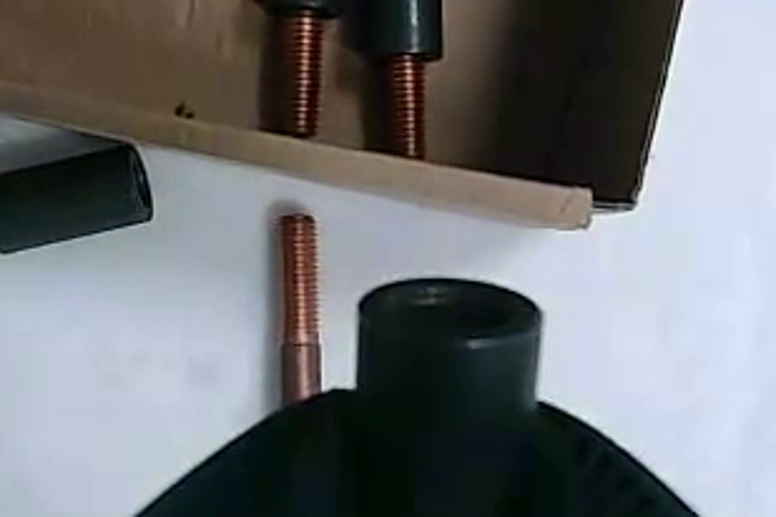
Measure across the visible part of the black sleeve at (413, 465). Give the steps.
Real size ≈ 2.2 cm
Edge pixels: (345, 461), (533, 474)
Size in the image = sqrt((533 - 345)^2 + (474 - 461)^2) = 188 px
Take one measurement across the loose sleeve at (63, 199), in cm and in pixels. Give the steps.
Real size ≈ 1.8 cm
Edge pixels: (53, 158), (73, 239)
Size in the image = sqrt((73 - 53)^2 + (239 - 158)^2) = 83 px
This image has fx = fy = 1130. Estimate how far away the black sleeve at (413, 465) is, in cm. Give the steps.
Depth = focal length * real size / size in the image = 1130 * 2.2 / 188 = 13.2 cm
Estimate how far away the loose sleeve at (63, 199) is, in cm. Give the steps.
Depth = focal length * real size / size in the image = 1130 * 1.8 / 83 = 24.5 cm
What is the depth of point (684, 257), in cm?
26.5
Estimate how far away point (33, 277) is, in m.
0.26
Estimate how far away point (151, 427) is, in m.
0.26
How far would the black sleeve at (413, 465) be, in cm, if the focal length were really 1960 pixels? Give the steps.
Depth = focal length * real size / size in the image = 1960 * 2.2 / 188 = 22.9 cm
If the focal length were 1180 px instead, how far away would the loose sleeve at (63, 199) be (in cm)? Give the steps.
Depth = focal length * real size / size in the image = 1180 * 1.8 / 83 = 25.6 cm
